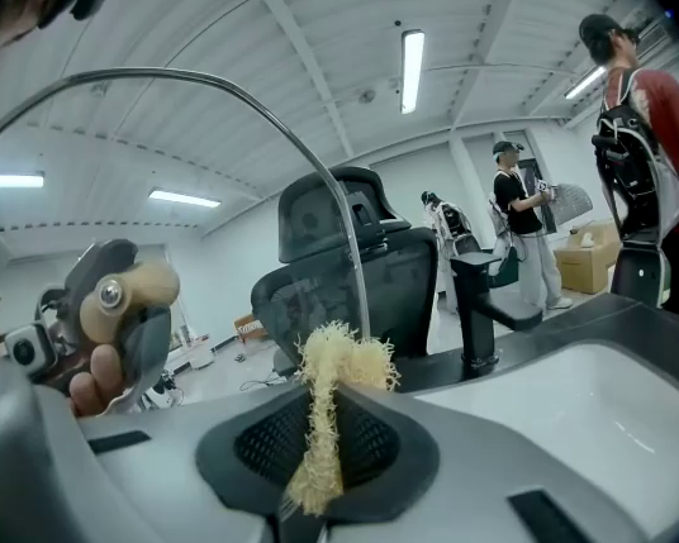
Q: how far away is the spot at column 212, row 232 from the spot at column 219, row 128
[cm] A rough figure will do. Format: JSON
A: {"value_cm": 290}
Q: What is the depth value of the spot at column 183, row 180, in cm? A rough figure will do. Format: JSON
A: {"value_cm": 217}
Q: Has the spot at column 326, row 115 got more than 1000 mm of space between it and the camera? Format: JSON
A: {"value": true}
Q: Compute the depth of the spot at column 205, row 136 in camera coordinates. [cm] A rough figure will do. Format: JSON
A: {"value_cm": 174}
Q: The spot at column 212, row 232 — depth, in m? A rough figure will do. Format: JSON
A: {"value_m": 4.01}
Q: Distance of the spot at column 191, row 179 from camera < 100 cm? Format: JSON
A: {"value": false}
